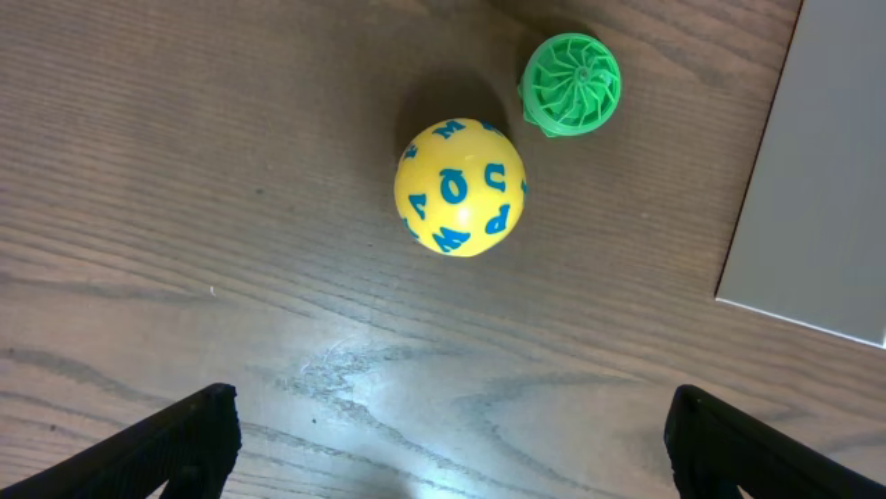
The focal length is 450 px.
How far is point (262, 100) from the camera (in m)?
0.25
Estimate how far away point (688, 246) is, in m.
0.27
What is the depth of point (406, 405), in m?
0.27
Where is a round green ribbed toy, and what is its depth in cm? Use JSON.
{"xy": [571, 82], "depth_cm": 22.7}
